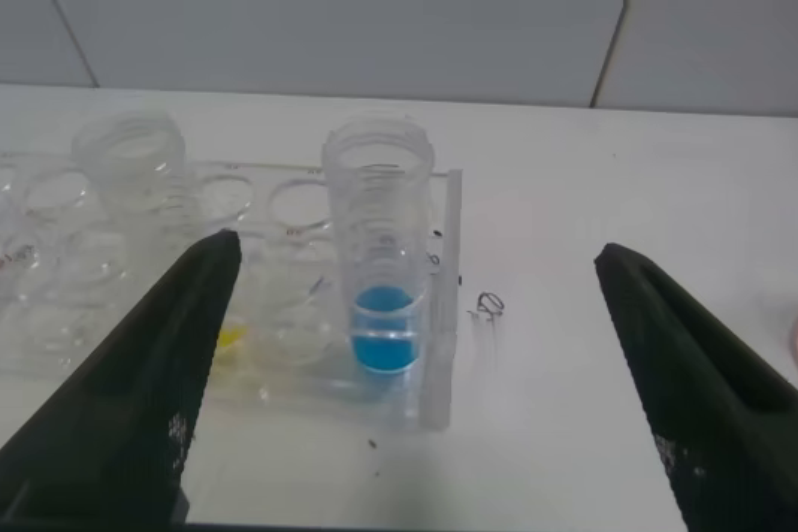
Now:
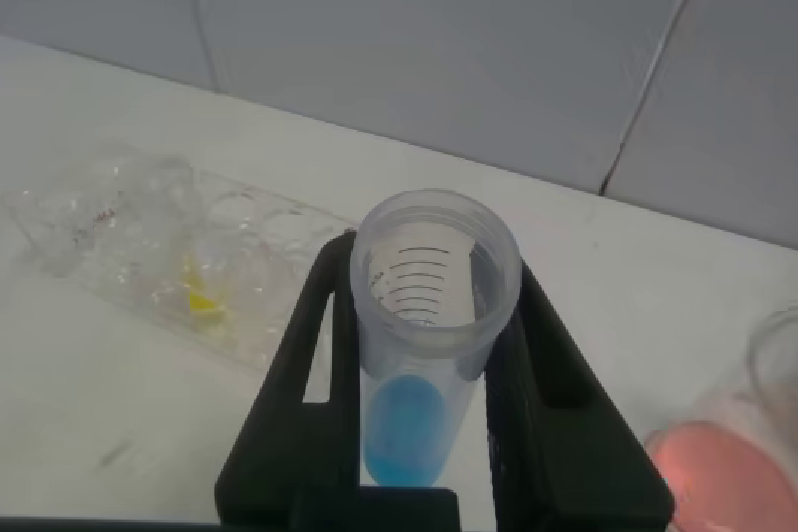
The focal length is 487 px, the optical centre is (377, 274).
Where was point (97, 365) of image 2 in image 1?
hidden
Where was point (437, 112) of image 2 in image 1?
[397, 50]
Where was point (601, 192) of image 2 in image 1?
[592, 104]
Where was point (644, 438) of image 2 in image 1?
[787, 341]
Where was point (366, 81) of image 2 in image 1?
[303, 28]
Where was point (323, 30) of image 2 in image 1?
out of view
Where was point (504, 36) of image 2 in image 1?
out of view
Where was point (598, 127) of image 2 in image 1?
[589, 27]
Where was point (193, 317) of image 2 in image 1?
hidden
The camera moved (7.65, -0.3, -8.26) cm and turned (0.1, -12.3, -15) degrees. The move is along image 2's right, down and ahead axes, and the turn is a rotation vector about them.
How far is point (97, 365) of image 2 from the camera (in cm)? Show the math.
In image 1: hidden, so can't triangulate
Depth by eye ≈ 30.3 cm
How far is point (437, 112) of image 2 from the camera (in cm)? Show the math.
In image 1: (397, 50)
Lens distortion: small
With the camera's turn undone = (397, 50) rotated by (-0.1, 12.3, 15) degrees = (564, 68)
Disparity in x = 564 − 437 = 127 px
Pixels from centre = 564 − 377 = 187 px
Depth = (focal length × move right − pixels from centre × move ahead) / disparity = (487 × 7.65 − 187 × (-8.26)) / 127 = (3725.55 − (-1544.62)) / 127 = 5270.17 / 127 = 41.5 cm
